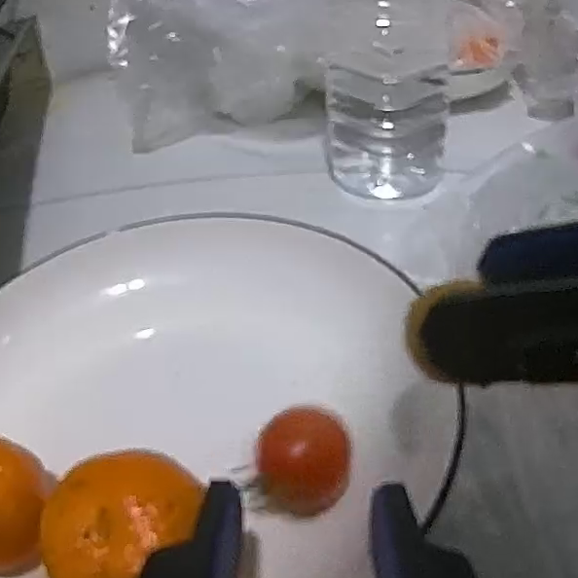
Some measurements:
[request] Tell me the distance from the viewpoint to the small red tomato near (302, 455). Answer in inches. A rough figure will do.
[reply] 6 in
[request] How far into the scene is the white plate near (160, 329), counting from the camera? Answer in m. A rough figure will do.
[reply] 0.22 m
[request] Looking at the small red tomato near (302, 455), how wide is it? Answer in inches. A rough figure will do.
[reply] 1 in
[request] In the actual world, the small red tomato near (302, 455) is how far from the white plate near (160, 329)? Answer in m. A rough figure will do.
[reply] 0.10 m
